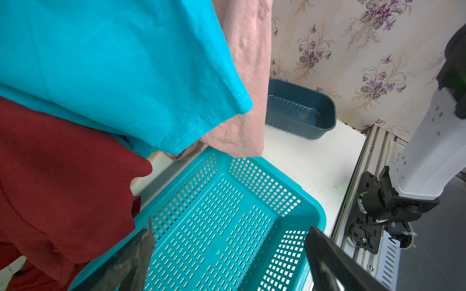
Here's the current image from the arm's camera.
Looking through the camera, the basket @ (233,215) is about 388 millimeters away.
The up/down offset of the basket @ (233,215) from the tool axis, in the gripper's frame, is 231 millimeters down.
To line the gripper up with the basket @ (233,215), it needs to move 9 millimeters to the right.
